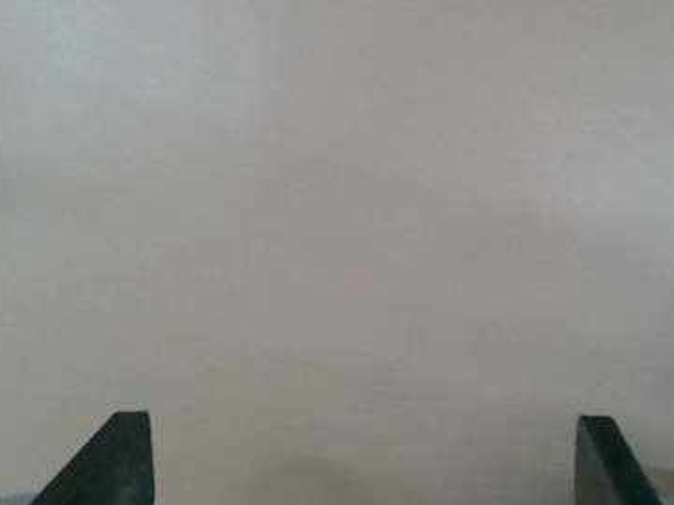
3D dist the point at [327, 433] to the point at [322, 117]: 237 mm
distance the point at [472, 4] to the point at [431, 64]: 53 mm
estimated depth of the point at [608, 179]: 522 mm
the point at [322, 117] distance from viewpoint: 522 mm
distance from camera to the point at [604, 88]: 511 mm
